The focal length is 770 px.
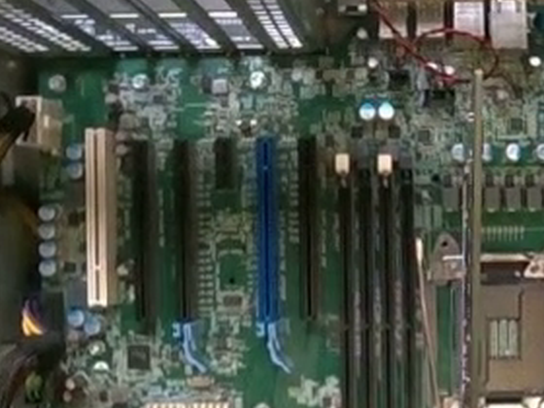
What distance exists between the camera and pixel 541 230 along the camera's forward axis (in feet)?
1.192

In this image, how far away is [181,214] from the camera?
0.392 metres

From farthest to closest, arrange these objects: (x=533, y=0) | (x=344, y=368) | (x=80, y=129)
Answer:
(x=80, y=129) → (x=344, y=368) → (x=533, y=0)

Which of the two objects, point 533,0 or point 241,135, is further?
point 241,135

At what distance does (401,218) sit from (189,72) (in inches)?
5.06

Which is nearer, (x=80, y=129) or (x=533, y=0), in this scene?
(x=533, y=0)

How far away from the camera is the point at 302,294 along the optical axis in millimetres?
378

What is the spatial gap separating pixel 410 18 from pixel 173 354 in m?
0.203

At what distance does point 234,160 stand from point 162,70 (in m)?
0.058

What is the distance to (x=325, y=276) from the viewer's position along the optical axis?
0.381 m

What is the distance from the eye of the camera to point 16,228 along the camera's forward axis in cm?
39.7

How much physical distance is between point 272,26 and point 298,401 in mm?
180

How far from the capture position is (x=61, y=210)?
403 millimetres

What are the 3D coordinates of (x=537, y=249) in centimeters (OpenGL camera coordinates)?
(13.1, -2.2, -36.3)

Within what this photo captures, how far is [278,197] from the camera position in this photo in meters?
0.386

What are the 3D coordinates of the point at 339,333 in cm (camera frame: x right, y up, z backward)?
(3.3, -6.4, -37.9)

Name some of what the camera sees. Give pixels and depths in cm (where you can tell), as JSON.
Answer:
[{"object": "motherboard", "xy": [224, 354], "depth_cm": 38.9}, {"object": "processor socket", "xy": [523, 337], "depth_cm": 36.2}, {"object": "ram", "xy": [476, 216]}]

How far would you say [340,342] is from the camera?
0.377 m
